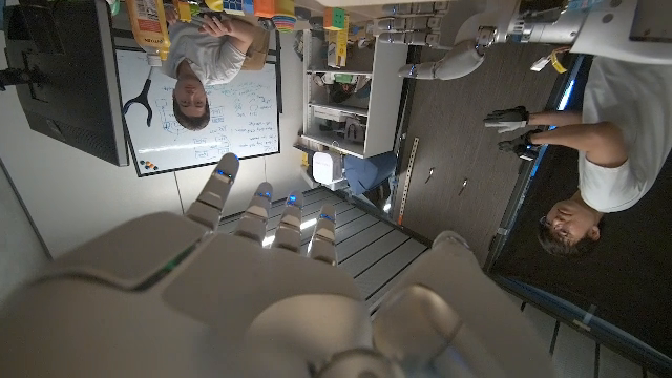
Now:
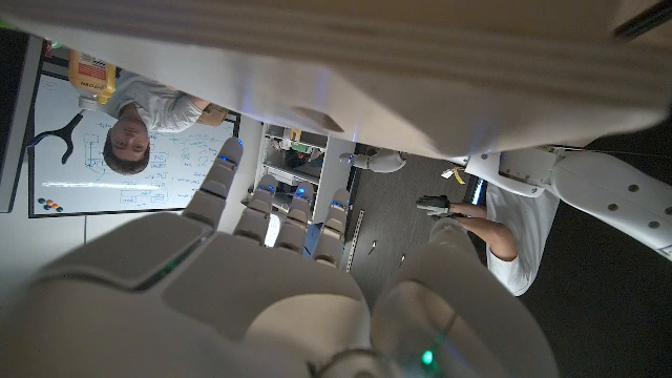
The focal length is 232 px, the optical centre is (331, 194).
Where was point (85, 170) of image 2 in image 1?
[164, 132]
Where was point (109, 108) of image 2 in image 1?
[168, 69]
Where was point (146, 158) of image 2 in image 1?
[207, 112]
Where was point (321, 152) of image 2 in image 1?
[368, 79]
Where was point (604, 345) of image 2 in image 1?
out of view
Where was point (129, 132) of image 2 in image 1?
[189, 89]
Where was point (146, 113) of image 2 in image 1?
[198, 68]
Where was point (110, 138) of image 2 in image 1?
[176, 97]
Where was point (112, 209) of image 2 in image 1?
[192, 164]
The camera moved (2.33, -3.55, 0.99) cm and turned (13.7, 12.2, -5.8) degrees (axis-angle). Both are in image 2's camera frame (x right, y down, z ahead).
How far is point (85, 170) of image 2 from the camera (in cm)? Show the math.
Same point in image 1: (164, 132)
Lens distortion: small
Corrected for the turn = (164, 132) rotated by (-13.7, -12.2, 5.8) degrees = (92, 161)
Shift in y = 161 − 170 = -9 px, too small to triangulate
Depth by eye ≈ 148.4 cm
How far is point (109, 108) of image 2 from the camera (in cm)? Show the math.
Same point in image 1: (168, 69)
Lens distortion: small, but non-square pixels can throw off triangulation
Depth by eye ≈ 122.5 cm
